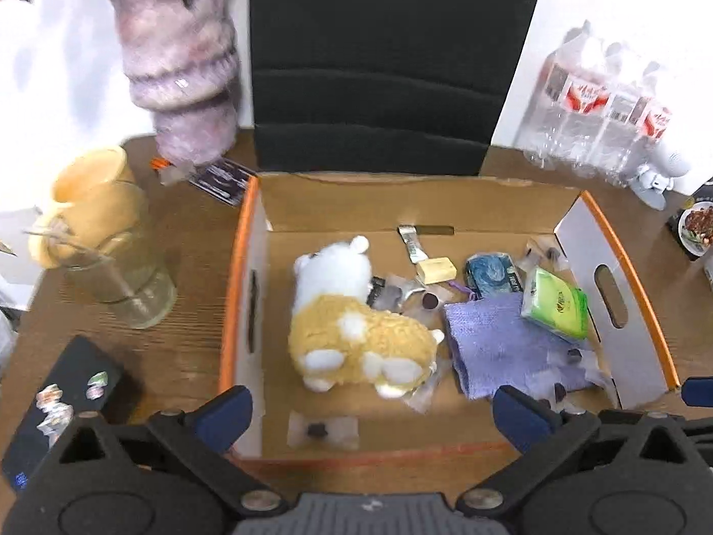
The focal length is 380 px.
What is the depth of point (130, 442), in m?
0.076
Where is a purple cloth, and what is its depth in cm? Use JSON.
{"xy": [496, 348], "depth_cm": 28.8}
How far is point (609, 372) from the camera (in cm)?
30.0
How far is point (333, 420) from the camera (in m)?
0.262
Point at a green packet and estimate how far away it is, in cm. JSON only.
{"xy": [552, 304], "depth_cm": 29.8}
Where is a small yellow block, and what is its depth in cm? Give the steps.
Location: (436, 269)
Opposite edges: (417, 274), (454, 265)
Apparent size = √((454 − 417)² + (274 − 265)²) = 38 px
Physical size ≈ 3.4 cm
Distance from the camera = focal length × physical size ÷ apparent size = 380 × 3.4 ÷ 38 = 34.0 cm
